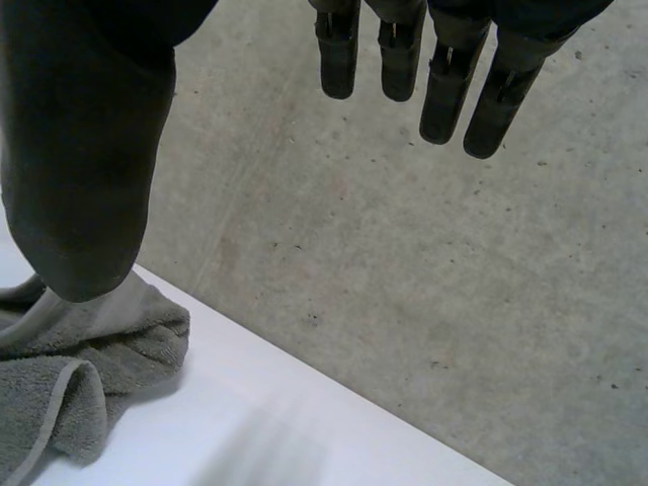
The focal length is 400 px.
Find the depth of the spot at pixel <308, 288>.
65.3 centimetres.
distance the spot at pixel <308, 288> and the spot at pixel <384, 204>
18.2 centimetres.
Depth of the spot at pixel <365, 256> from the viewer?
62.9 centimetres.
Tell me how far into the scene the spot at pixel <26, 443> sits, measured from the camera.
29.9 centimetres.
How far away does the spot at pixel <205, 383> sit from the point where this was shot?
49.8 centimetres.
